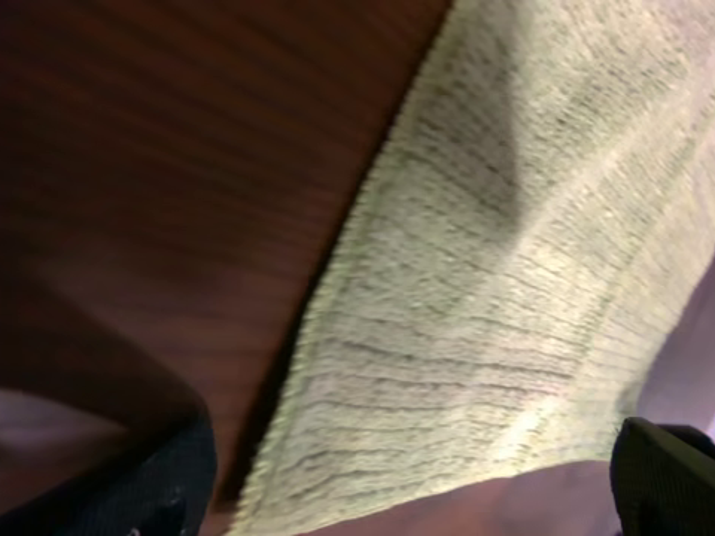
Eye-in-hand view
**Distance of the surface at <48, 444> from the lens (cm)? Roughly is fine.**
8 centimeters or so.

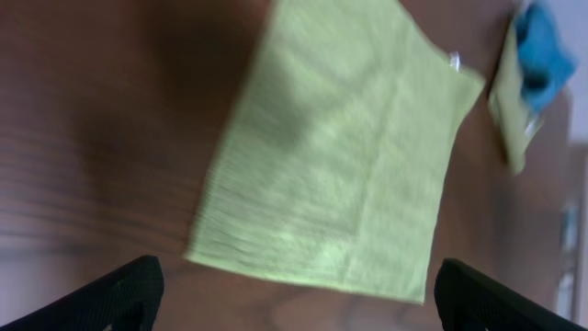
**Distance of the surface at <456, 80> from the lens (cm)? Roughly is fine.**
42 centimeters or so.

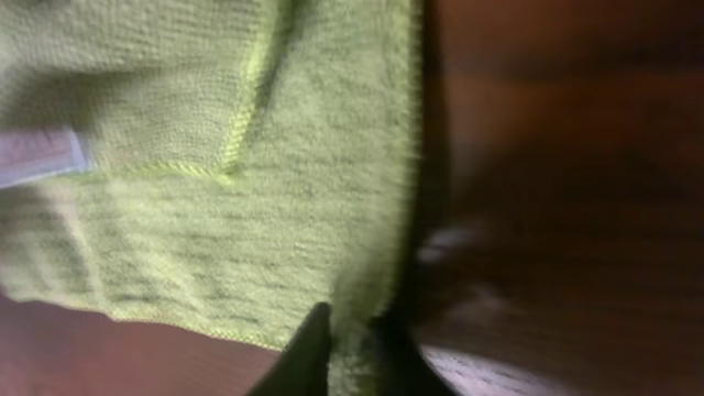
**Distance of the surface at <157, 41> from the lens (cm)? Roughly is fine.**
10 centimeters or so.

